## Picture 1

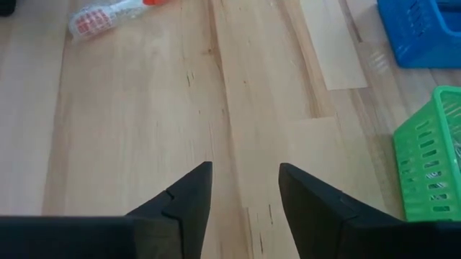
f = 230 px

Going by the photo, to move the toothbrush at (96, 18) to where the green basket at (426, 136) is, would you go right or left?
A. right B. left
A
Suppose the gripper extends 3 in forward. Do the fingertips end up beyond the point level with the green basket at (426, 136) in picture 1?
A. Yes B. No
A
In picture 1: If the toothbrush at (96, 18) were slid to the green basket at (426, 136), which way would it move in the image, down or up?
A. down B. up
A
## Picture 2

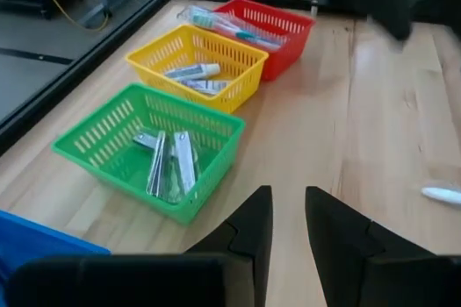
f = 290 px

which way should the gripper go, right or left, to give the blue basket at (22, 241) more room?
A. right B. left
A
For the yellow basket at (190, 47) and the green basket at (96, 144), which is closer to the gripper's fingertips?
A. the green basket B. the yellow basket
A
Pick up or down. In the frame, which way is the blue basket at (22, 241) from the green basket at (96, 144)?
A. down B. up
A
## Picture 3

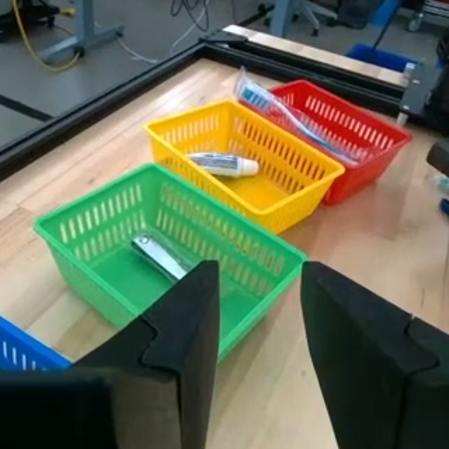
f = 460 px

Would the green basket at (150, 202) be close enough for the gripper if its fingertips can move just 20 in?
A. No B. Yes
B
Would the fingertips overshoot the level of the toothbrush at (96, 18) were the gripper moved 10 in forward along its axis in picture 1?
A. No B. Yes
B
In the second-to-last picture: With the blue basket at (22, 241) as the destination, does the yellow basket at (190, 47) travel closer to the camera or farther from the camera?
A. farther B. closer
B
